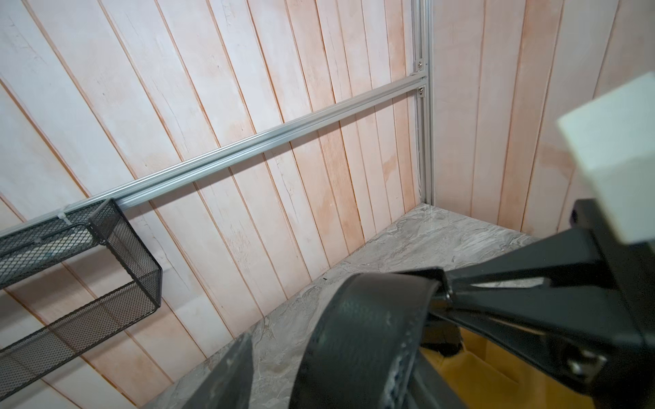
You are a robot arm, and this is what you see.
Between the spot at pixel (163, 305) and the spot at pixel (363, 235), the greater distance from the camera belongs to the spot at pixel (363, 235).
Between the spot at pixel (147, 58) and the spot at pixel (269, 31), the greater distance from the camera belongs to the spot at pixel (269, 31).
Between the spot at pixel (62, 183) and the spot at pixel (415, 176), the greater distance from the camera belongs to the spot at pixel (415, 176).
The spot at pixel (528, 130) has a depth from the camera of 50.5 centimeters.
